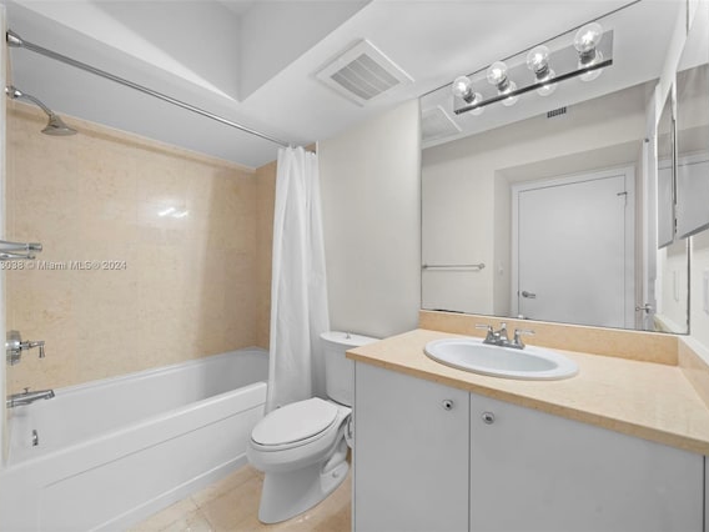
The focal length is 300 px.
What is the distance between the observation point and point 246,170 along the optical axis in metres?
2.83

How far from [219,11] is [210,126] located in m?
0.64

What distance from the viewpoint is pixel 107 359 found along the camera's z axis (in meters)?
2.06

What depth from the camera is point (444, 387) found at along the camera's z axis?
94 centimetres

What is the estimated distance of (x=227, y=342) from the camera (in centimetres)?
266

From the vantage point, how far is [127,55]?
1326 millimetres

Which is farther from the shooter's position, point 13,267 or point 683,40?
point 13,267

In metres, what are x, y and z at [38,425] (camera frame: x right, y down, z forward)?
(-1.75, 0.89, 1.73)

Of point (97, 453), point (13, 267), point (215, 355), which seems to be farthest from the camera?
point (215, 355)

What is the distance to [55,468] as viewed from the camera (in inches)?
47.7

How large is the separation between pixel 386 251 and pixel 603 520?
4.68 ft

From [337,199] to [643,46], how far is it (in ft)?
5.42

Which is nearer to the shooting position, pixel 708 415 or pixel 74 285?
pixel 708 415

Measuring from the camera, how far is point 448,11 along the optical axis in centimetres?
112

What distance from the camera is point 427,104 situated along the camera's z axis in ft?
5.46

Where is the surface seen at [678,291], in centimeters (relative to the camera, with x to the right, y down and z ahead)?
(112, 9, 98)

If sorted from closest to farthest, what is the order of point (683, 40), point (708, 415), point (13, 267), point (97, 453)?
point (708, 415) < point (683, 40) < point (97, 453) < point (13, 267)

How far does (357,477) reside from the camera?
117cm

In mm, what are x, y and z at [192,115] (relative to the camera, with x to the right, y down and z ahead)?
(-995, -931, 1882)

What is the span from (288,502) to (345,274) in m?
1.29

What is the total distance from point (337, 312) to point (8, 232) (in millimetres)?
1767

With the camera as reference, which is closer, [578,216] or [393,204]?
[578,216]

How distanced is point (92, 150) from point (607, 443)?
114 inches
